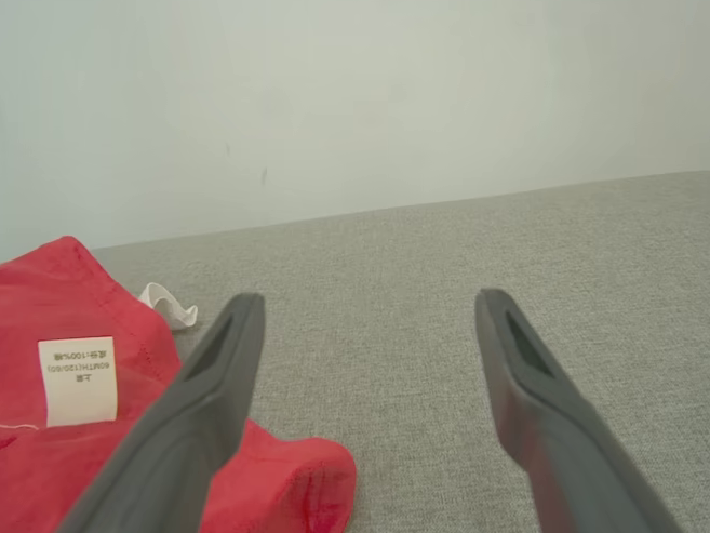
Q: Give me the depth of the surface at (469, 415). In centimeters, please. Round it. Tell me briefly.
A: The distance between the lens and the surface at (469, 415) is 23 cm.
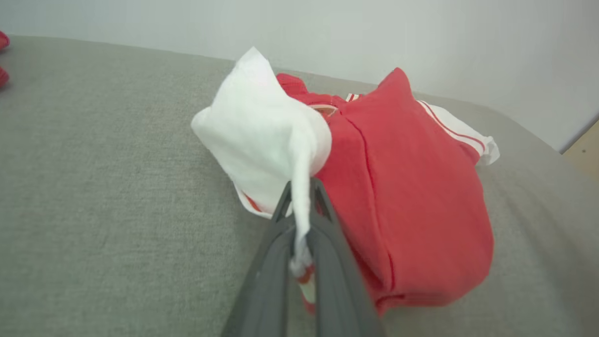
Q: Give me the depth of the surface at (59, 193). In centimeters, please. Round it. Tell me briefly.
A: The distance between the lens and the surface at (59, 193) is 14 cm.
